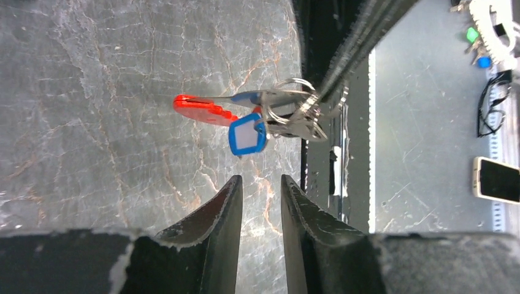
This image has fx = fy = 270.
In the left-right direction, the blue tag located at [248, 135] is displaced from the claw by 0.7 centimetres to the left.
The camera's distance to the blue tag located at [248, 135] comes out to 14.5 centimetres.
